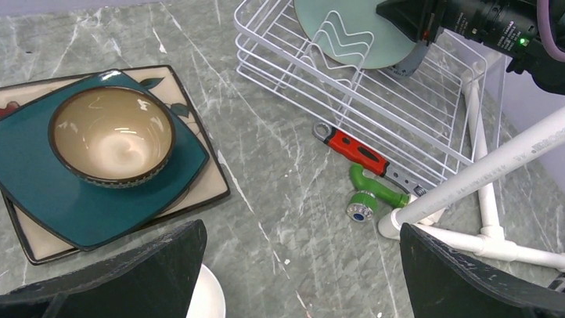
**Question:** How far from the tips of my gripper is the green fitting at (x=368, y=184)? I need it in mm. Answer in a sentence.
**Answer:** From the end effector fingertips to the green fitting at (x=368, y=184) it is 363 millimeters.

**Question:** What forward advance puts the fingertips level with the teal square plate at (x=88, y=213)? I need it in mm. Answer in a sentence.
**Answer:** Moving straight along its axis, the tool tip reaches the level of the teal square plate at (x=88, y=213) after 117 millimeters.

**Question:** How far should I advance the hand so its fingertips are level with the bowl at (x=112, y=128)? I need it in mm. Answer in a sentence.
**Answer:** The bowl at (x=112, y=128) lies ahead of the gripper tips, along the gripper axis, by 204 millimeters.

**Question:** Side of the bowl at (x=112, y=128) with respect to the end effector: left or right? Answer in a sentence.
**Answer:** To line up with the bowl at (x=112, y=128), the gripper must shift left.

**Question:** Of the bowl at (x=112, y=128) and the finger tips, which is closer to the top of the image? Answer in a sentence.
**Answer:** The bowl at (x=112, y=128) is closer to the top edge than the finger tips.

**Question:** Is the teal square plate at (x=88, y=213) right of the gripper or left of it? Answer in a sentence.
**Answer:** Measured against the claw, the teal square plate at (x=88, y=213) lies left.

